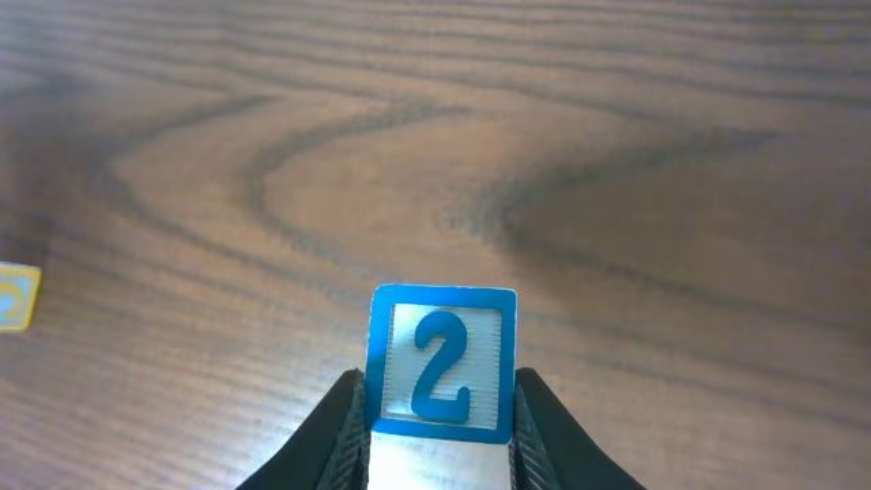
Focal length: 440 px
Question: A lid slides in horizontally and hides the small yellow cube at (22,272) only after hiding the block at (442,327). From which side of the image does it enter: right or left?
A. left
B. right
Answer: B

Question: If the small yellow cube at (22,272) and the block at (442,327) swapped places, which way would the block at (442,327) have to move across the image, right or left?
A. right
B. left
Answer: B

Question: Is the claim 'the block at (442,327) is nearer the camera than the small yellow cube at (22,272)' true?
A. yes
B. no
Answer: A

